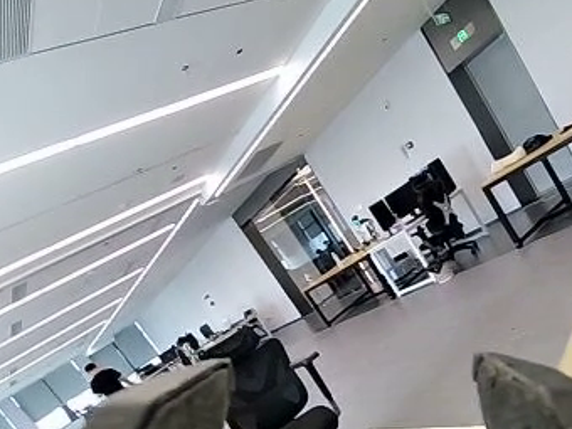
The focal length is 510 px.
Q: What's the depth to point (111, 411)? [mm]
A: 73 millimetres
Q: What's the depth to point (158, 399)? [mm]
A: 75 millimetres
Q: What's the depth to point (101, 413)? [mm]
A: 74 millimetres
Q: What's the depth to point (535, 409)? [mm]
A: 64 millimetres
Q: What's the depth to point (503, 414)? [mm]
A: 73 millimetres
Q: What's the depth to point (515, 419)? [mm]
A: 69 millimetres
